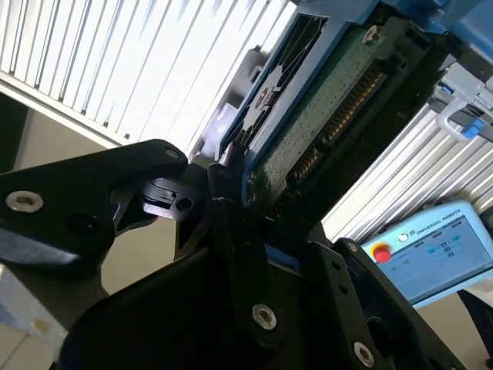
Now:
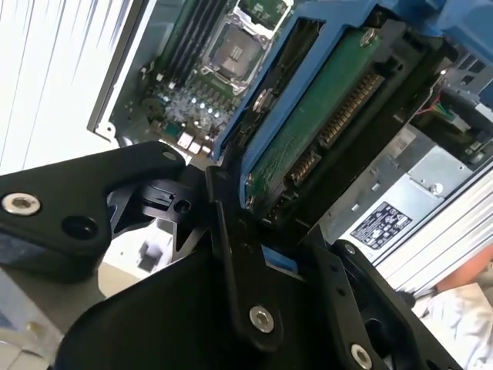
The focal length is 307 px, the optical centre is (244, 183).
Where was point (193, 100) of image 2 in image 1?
out of view
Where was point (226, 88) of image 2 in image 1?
out of view
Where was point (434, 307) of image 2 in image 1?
out of view
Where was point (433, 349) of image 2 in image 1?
on the gripper
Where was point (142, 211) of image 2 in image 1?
on the gripper
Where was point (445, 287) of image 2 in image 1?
out of view
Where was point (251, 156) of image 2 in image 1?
moved
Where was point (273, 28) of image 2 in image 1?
out of view
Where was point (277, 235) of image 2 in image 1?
moved
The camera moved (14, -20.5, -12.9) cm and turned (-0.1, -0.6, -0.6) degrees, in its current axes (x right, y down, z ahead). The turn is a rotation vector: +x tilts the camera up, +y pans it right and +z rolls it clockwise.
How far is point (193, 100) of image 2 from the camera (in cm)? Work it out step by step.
Match in image 1: out of view, so can't triangulate
Estimated depth ≈ 47.7 cm
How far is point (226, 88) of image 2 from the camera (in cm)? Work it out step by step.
Match in image 1: out of view, so can't triangulate
Estimated depth ≈ 47.2 cm
